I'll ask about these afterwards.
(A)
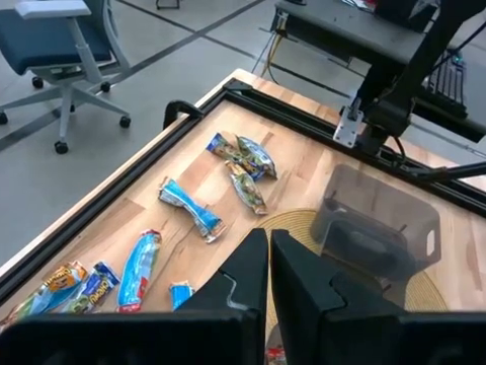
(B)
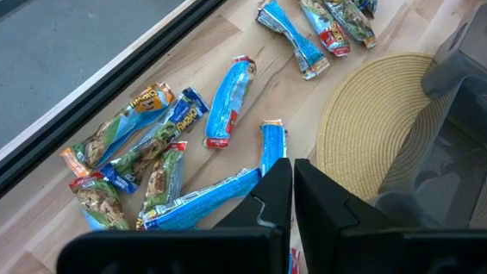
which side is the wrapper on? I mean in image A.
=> left
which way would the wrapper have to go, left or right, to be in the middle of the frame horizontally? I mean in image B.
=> right
